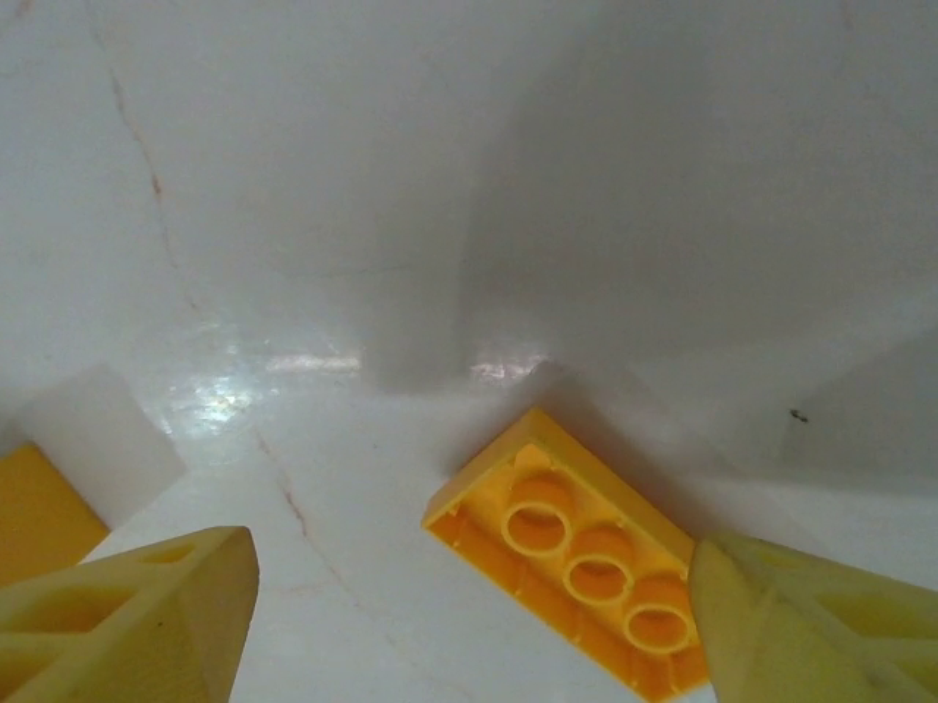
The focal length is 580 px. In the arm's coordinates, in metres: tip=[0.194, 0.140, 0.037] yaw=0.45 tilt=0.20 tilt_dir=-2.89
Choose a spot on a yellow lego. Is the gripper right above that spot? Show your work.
Yellow lego: at (538, 513)
Going straight down, the gripper lands at: (491, 495)
Offset right in the picture ≈ 0.009 m
Offset up in the picture ≈ -0.006 m
Picture right, in the arm's axes = (cos(yaw), sin(yaw)) = (cos(0.45), sin(0.45)) = (0.900, 0.435)
Picture up, in the arm's axes = (-sin(yaw), cos(yaw)) = (-0.435, 0.900)
Move = offset right × picture right + offset up × picture up = 0.009 × (0.900, 0.435) + (-0.006) × (-0.435, 0.900) = (0.011, -0.001) m
New position = tip + move = (0.194, 0.140) + (0.011, -0.001) = (0.205, 0.139) m
Length of the move = √(0.011² + (-0.001)²) = 0.011 m
Lined up (within 0.02 m)? 0.011 < 0.02, so yes
